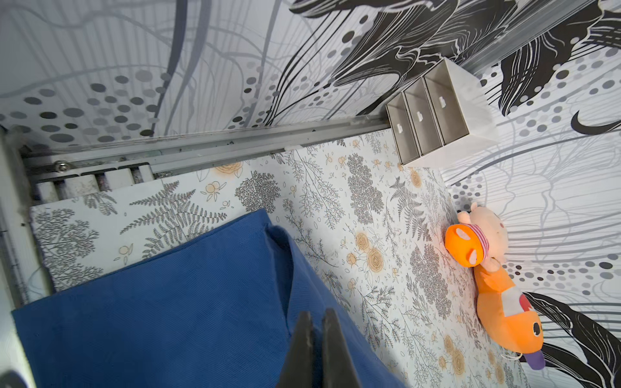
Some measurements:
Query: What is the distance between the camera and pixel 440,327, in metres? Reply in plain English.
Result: In this image, the depth of pixel 440,327 is roughly 0.431 m.
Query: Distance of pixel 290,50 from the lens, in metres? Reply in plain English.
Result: The camera sees pixel 290,50 at a depth of 0.248 m.
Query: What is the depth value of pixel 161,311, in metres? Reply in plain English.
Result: From where the picture was taken, pixel 161,311 is about 0.209 m away.
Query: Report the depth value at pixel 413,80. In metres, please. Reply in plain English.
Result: From where the picture was taken, pixel 413,80 is about 0.454 m away.
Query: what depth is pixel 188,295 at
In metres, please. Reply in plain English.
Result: From the viewpoint of this photo, pixel 188,295 is 0.222 m away.
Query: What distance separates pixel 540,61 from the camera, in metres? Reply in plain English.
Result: The estimated depth of pixel 540,61 from the camera is 0.427 m.
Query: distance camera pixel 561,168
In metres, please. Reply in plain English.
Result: The camera sees pixel 561,168 at a depth of 0.454 m.
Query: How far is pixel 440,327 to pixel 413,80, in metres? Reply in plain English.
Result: The distance from pixel 440,327 to pixel 413,80 is 0.473 m.
